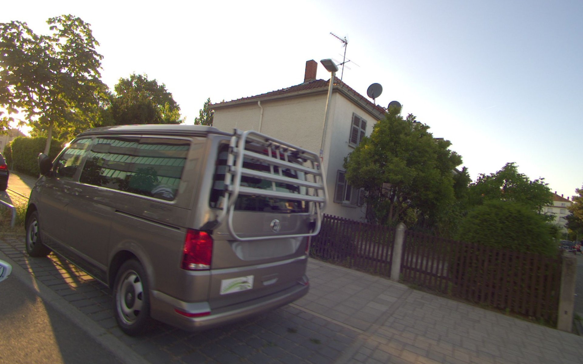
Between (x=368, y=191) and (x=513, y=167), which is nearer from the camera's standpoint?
(x=368, y=191)

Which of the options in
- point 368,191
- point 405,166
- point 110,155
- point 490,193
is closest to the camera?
point 110,155

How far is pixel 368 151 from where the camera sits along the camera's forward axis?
989 centimetres

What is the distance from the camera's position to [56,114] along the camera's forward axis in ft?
21.2

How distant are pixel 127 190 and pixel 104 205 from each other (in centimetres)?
41

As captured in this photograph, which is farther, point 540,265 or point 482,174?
point 482,174

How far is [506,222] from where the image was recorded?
17.7 feet

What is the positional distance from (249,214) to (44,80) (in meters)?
6.01

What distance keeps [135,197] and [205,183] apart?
0.93 metres

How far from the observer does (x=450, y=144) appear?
10.5 meters

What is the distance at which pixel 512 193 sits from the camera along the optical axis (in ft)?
68.2

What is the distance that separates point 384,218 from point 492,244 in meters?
6.75

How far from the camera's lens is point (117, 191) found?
2.95 metres

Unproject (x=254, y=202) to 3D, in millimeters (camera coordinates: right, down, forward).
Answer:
(-331, 100, 2587)

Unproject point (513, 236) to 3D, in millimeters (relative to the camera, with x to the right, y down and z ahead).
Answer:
(3900, 788, 5290)

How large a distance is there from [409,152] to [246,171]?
28.1 ft

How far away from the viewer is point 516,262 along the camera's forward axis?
514 centimetres

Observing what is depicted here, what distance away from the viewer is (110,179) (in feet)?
10.8

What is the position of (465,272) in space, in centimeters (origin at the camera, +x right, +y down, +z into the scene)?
(327, 150, 567)

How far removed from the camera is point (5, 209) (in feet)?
21.0

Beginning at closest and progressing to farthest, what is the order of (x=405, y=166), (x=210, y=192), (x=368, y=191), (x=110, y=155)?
(x=210, y=192)
(x=110, y=155)
(x=405, y=166)
(x=368, y=191)

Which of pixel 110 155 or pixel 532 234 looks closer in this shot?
pixel 110 155

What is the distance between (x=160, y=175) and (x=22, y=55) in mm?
5470
